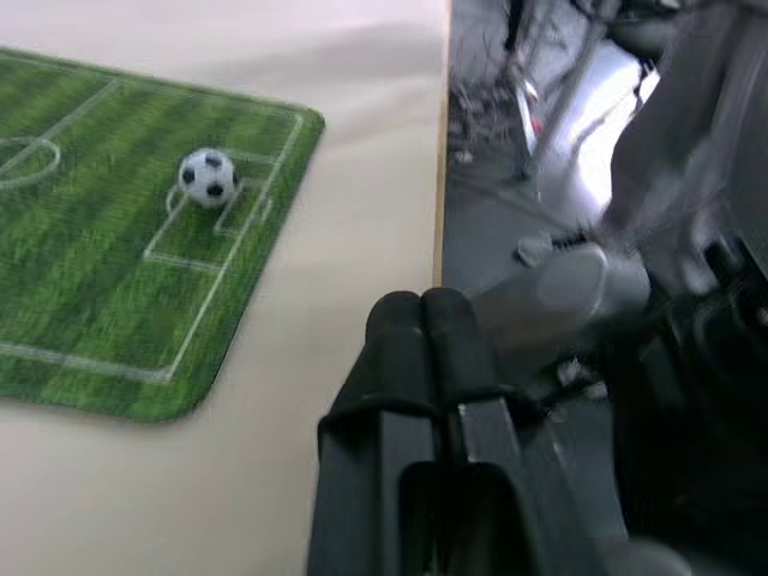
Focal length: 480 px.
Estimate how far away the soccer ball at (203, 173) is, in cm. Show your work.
Real span ≈ 2.4 cm
Endpoints: (186, 158), (232, 197)
Span in the image = √((232 − 186)² + (197 − 158)²) = 60 px
Depth = focal length × real span / span in the image = 480 × 2.4 / 60 = 19.2 cm
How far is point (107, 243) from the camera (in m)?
0.176
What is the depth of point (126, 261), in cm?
17.1
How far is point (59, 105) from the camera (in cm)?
23.9
